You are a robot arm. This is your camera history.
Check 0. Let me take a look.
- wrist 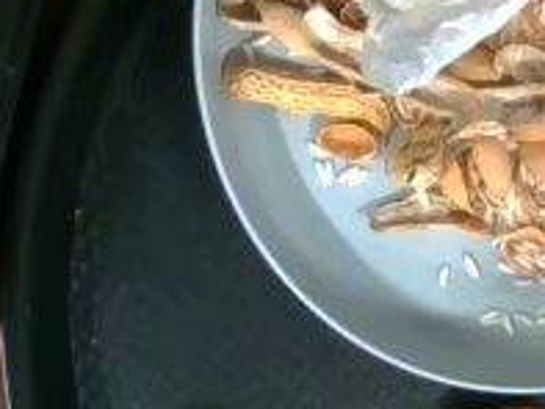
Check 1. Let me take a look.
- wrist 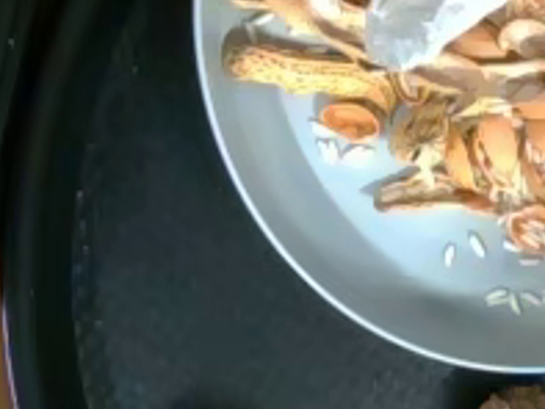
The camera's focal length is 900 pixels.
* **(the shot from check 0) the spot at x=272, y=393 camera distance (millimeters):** 250
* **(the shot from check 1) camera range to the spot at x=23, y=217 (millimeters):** 220
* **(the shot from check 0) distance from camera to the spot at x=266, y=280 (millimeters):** 247
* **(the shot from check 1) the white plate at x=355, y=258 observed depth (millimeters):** 243
